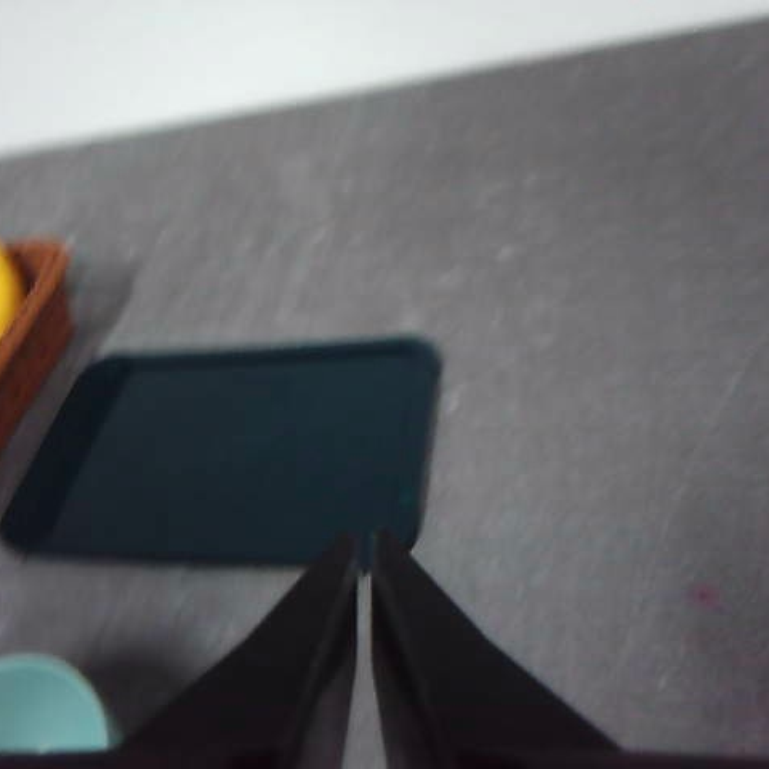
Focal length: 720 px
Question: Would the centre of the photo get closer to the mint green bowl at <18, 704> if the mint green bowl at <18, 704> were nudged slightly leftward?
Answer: No.

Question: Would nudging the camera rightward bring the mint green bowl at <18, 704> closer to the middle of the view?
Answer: No.

